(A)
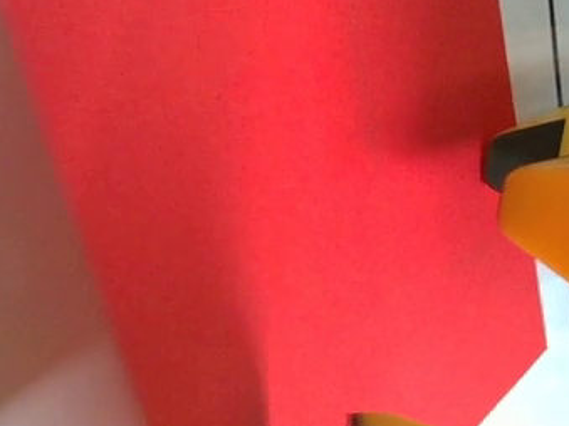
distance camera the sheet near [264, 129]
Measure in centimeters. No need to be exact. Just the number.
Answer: 12
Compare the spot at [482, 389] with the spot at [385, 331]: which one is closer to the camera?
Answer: spot at [385, 331]
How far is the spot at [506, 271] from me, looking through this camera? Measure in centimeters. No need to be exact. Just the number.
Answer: 20
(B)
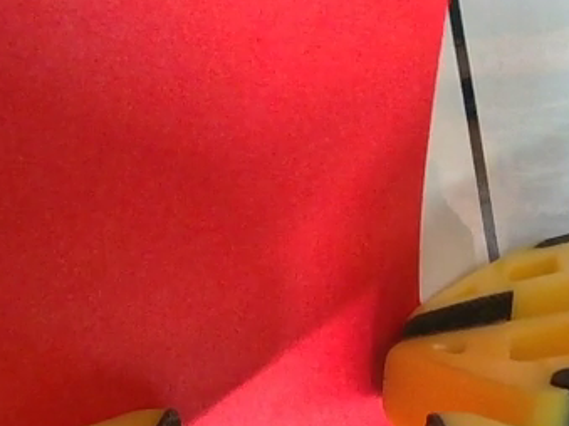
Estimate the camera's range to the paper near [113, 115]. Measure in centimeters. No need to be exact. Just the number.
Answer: 8
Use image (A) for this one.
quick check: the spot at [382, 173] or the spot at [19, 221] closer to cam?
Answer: spot at [19, 221]
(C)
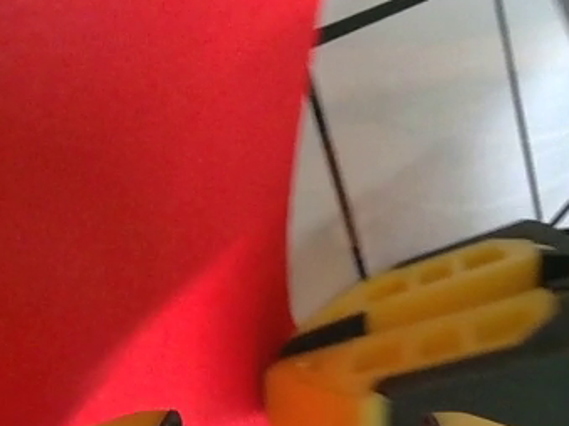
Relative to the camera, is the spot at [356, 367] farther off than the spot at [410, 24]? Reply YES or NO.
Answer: NO
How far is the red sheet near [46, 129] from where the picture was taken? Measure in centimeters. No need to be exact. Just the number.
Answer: 11
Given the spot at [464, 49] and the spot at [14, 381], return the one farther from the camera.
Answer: spot at [464, 49]
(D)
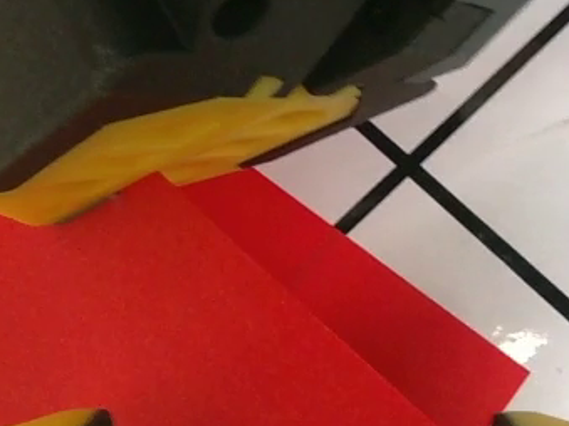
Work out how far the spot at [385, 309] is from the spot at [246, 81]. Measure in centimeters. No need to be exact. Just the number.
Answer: 8
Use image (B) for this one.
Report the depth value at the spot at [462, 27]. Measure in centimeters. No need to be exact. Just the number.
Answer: 13
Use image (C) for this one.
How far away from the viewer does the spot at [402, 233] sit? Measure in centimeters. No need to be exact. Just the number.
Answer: 19
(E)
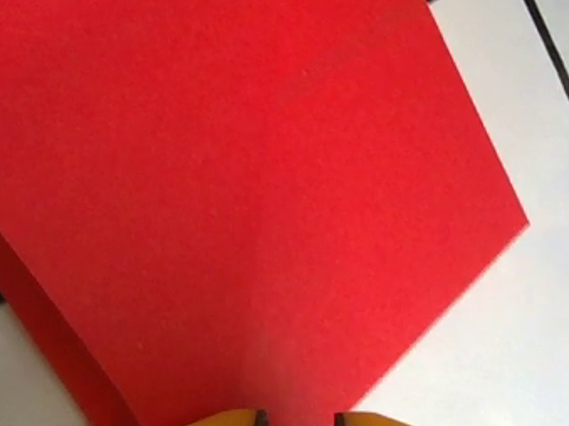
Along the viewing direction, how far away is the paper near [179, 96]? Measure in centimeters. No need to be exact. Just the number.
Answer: 10
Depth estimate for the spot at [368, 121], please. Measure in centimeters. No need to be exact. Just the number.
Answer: 12
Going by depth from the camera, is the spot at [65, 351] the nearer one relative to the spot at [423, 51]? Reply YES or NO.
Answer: YES
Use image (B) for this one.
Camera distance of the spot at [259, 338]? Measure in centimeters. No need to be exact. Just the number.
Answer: 11
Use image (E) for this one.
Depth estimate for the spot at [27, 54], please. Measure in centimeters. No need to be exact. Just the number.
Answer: 9
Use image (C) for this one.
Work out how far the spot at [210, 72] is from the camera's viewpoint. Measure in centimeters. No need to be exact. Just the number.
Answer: 14
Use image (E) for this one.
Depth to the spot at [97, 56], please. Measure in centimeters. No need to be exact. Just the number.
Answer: 9
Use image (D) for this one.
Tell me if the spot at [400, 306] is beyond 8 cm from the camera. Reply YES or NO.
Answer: YES
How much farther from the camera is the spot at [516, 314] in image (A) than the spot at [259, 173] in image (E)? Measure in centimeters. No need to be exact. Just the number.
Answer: 11
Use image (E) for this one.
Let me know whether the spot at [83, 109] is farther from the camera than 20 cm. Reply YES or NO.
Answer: NO
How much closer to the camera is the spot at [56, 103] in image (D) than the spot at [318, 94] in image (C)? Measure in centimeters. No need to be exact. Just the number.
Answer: 10
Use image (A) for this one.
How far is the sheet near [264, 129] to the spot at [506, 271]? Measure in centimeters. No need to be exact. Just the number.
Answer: 12
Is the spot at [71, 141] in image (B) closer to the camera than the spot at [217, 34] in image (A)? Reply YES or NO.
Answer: YES
